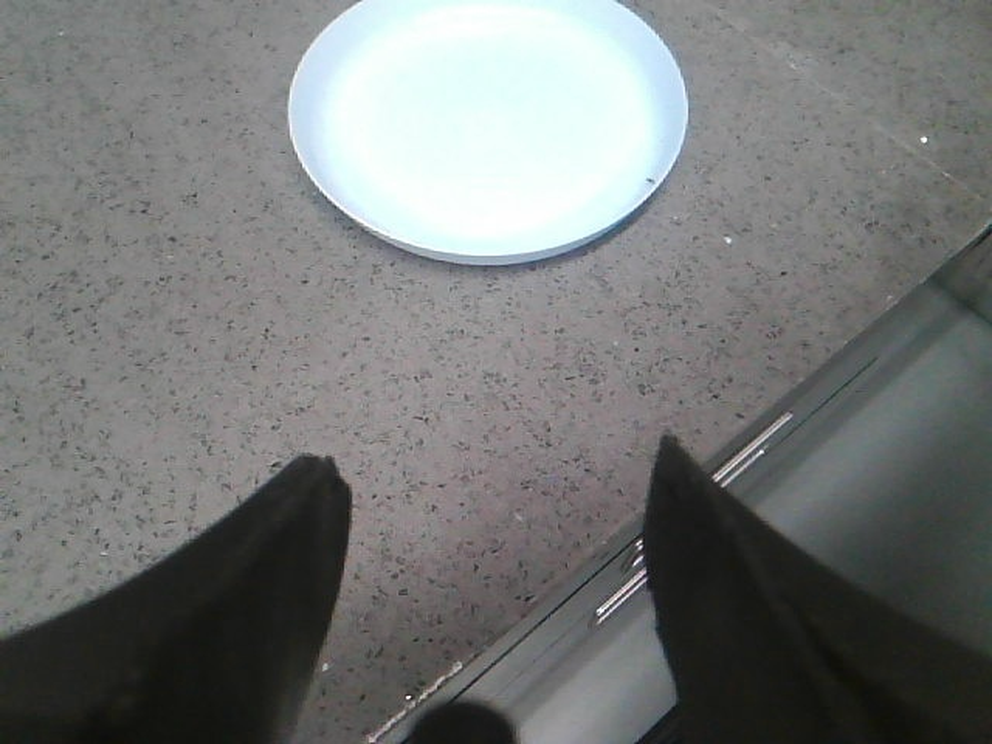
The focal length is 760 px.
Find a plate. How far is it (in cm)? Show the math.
Location: (476, 130)
Opposite edges: (290, 131), (684, 131)
Apparent size = 684 - 290 = 394 px
Real size: about 17.9 cm
Depth = focal length * real size / apparent size = 760 * 17.9 / 394 = 34.5 cm
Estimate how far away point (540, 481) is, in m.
0.28
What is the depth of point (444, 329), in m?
0.32
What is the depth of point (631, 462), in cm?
28.7
